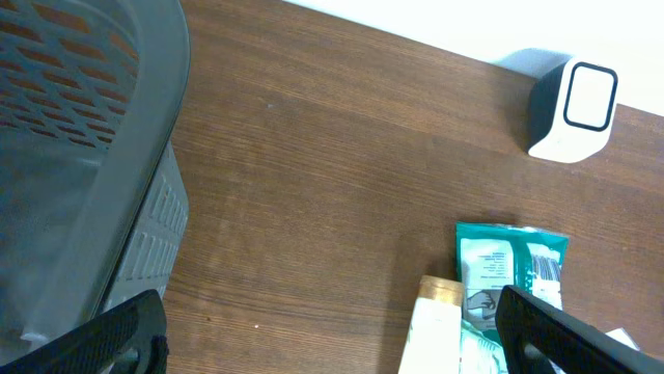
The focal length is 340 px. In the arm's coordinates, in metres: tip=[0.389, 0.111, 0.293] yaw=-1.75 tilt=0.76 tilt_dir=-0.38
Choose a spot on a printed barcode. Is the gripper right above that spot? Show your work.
Printed barcode: at (545, 265)
Going straight down, the gripper lands at: (281, 291)
Error right in the image ≈ 0.313 m
Error up in the image ≈ 0.032 m
Image right, in the arm's axes = (cos(yaw), sin(yaw)) = (cos(-1.75), sin(-1.75)) = (-0.178, -0.984)
Image up, in the arm's axes = (-sin(yaw), cos(yaw)) = (0.984, -0.178)
Move = error right × image right + error up × image up = 0.313 × (-0.178, -0.984) + 0.032 × (0.984, -0.178) = (-0.024, -0.314) m
New position = tip + move = (0.389, 0.111) + (-0.024, -0.314) = (0.365, -0.203) m
Distance to move = √((-0.024)² + (-0.314)²) = 0.315 m
Lined up (within 0.02 m)? 0.315 ≥ 0.02, so no
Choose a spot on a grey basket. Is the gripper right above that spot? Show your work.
Grey basket: at (95, 52)
Going straight down, the gripper lands at: (281, 291)
Error right in the image ≈ -0.130 m
Error up in the image ≈ 0.142 m
Image right, in the arm's axes = (cos(yaw), sin(yaw)) = (cos(-1.75), sin(-1.75)) = (-0.178, -0.984)
Image up, in the arm's axes = (-sin(yaw), cos(yaw)) = (0.984, -0.178)
Move = error right × image right + error up × image up = -0.130 × (-0.178, -0.984) + 0.142 × (0.984, -0.178) = (0.163, 0.103) m
New position = tip + move = (0.389, 0.111) + (0.163, 0.103) = (0.552, 0.214) m
Distance to move = √(0.163² + 0.103²) = 0.193 m
Lined up (within 0.02 m)? 0.193 ≥ 0.02, so no
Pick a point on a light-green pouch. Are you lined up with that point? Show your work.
Light-green pouch: at (508, 255)
Going straight down, the gripper lands at: (281, 291)
Error right in the image ≈ 0.274 m
Error up in the image ≈ 0.046 m
Image right, in the arm's axes = (cos(yaw), sin(yaw)) = (cos(-1.75), sin(-1.75)) = (-0.178, -0.984)
Image up, in the arm's axes = (-sin(yaw), cos(yaw)) = (0.984, -0.178)
Move = error right × image right + error up × image up = 0.274 × (-0.178, -0.984) + 0.046 × (0.984, -0.178) = (-0.004, -0.278) m
New position = tip + move = (0.389, 0.111) + (-0.004, -0.278) = (0.385, -0.167) m
Distance to move = √((-0.004)² + (-0.278)²) = 0.278 m
Lined up (within 0.02 m)? 0.278 ≥ 0.02, so no
